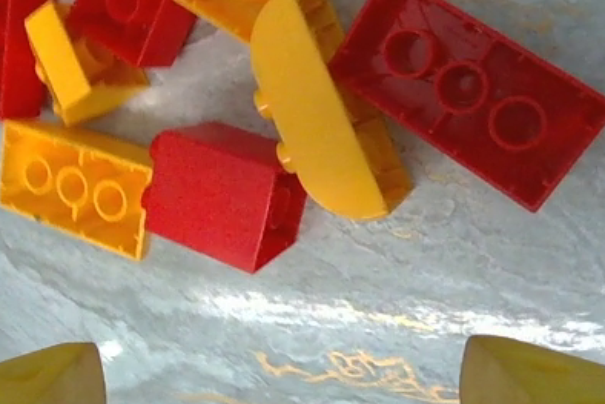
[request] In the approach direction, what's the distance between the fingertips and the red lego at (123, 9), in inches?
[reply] 4.6 in
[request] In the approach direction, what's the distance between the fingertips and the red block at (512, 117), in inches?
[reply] 2.6 in
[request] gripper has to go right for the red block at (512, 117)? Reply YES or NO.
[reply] YES
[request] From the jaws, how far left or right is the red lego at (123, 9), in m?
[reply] 0.048 m left
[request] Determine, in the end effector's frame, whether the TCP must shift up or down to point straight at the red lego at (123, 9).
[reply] up
